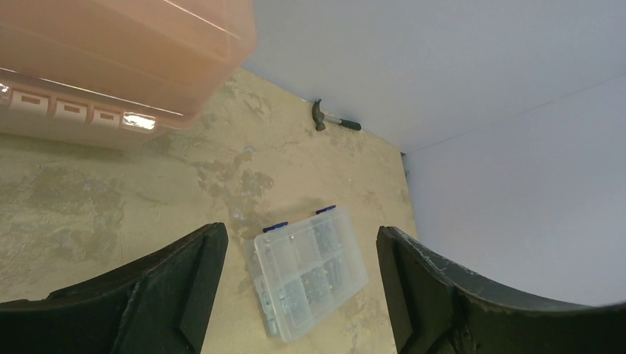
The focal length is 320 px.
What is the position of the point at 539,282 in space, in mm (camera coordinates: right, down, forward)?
(490, 226, 694)

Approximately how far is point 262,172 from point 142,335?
1.317 feet

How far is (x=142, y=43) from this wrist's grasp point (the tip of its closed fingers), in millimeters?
143

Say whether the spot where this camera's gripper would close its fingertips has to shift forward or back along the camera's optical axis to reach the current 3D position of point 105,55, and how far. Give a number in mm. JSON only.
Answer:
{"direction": "forward", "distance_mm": 36}

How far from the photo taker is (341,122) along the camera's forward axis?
680mm

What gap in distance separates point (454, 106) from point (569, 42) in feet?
0.743

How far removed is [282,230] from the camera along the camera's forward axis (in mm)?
413

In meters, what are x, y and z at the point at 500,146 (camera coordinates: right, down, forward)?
(0.462, -0.085, 0.798)

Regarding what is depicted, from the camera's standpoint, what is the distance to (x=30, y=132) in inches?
9.90

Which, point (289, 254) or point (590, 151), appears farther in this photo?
point (590, 151)

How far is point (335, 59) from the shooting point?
52.2 cm

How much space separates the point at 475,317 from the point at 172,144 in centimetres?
37.9

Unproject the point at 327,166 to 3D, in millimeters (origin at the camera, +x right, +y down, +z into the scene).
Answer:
(18, -26, 610)

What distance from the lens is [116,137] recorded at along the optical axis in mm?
271

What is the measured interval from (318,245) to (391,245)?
35.0 cm

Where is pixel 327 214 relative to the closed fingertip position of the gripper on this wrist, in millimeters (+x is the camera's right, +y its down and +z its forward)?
(23, 30, 348)

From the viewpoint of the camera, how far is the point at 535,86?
67.3cm

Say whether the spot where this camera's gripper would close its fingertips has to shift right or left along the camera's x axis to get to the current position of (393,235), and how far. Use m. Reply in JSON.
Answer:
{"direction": "right", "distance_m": 0.037}

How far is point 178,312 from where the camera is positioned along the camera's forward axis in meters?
0.097

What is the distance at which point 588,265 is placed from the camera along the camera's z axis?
646 mm

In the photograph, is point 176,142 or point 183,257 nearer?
point 183,257

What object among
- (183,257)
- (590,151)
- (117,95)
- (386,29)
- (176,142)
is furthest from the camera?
(590,151)

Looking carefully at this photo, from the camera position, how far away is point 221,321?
35.9 cm

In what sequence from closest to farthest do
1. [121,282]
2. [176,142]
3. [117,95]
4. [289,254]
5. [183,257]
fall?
[121,282] → [183,257] → [117,95] → [176,142] → [289,254]

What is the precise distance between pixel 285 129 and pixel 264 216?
167 millimetres

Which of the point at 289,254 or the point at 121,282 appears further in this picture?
the point at 289,254

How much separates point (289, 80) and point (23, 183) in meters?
0.398
